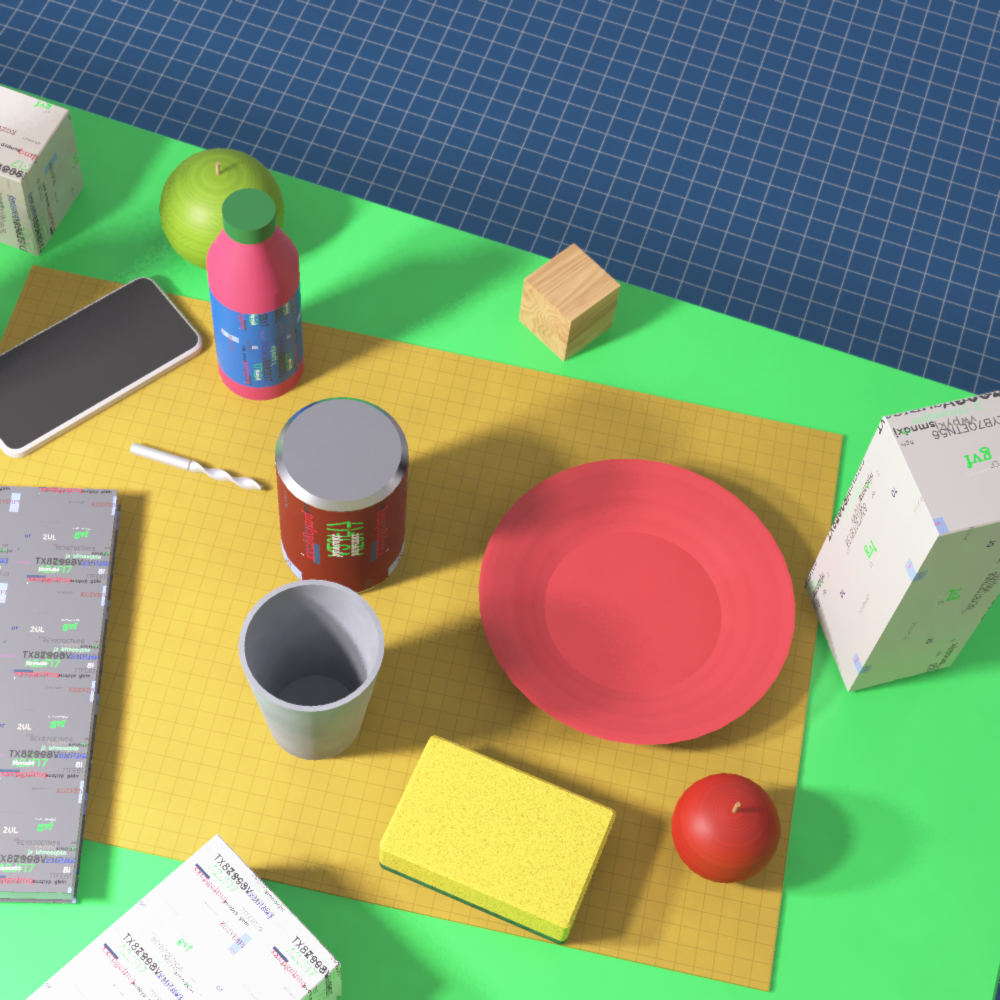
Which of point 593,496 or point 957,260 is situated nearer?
point 593,496

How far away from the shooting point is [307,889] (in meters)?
1.019

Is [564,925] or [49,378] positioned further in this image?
[49,378]

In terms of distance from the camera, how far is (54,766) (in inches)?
40.21

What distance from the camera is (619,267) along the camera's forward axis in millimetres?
2014

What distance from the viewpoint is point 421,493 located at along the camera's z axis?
1.144 meters

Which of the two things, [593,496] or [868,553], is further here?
[593,496]

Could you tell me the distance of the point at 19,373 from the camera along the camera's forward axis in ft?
3.795

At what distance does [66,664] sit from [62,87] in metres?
1.199

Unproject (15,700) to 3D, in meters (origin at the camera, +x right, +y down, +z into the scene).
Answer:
(-0.271, 0.112, 1.039)

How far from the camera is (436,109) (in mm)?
2105

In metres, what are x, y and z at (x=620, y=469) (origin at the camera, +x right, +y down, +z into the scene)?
(0.074, -0.019, 1.136)

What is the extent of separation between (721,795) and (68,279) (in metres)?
0.540

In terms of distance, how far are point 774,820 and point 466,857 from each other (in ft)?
0.551

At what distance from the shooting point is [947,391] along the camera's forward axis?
1.210 meters

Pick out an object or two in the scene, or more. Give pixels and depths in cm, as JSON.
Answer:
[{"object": "bottle", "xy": [255, 299], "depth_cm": 107.4}, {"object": "plate", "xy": [636, 601], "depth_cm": 111.2}]

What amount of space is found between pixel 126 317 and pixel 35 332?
5.9 centimetres

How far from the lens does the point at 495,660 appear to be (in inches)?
42.98
